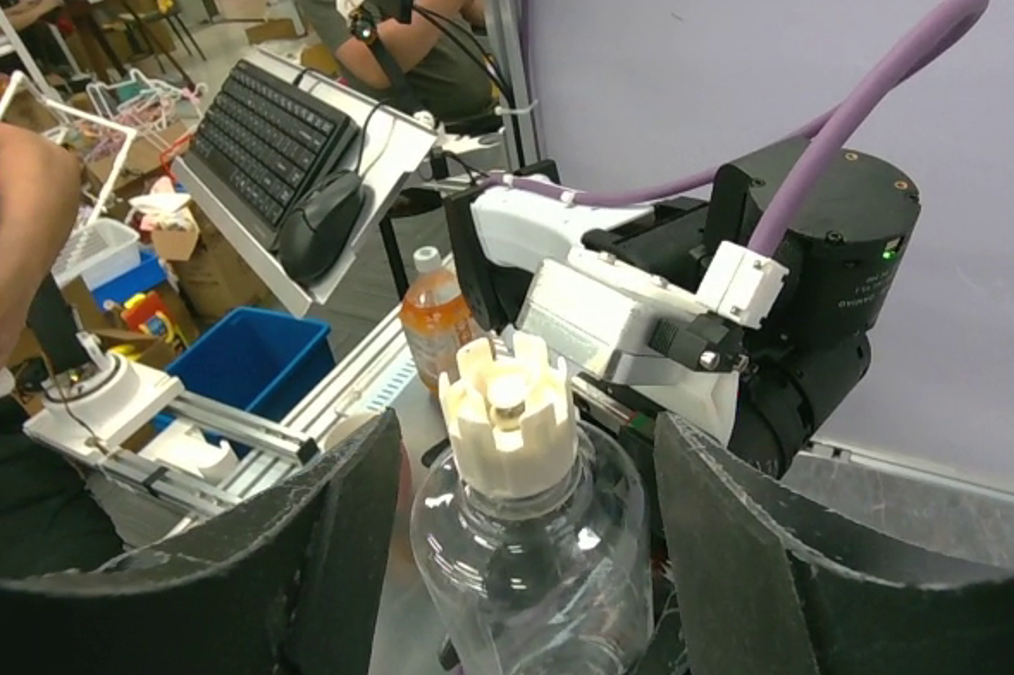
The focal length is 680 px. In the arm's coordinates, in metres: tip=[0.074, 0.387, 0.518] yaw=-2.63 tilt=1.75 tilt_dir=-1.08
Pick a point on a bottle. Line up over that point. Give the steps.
Bottle: pixel (531, 508)
Going straight down, the gripper lands at: (531, 445)
Error right in the image ~ -0.002 m
Error up in the image ~ -0.002 m
Image right, in the arm's axes = (cos(yaw), sin(yaw)) = (cos(-2.63), sin(-2.63)) = (-0.872, -0.490)
Image up, in the arm's axes = (-sin(yaw), cos(yaw)) = (0.490, -0.872)
Move = error right * image right + error up * image up = -0.002 * (-0.872, -0.490) + (-0.002) * (0.490, -0.872) = (0.001, 0.003) m
Goal = tip + move = (0.074, 0.387) + (0.001, 0.003) = (0.075, 0.390) m
Length of the move = sqrt(0.001**2 + 0.003**2) = 0.003 m
Lined up before moving (within 0.02 m)? 0.003 < 0.02, so yes
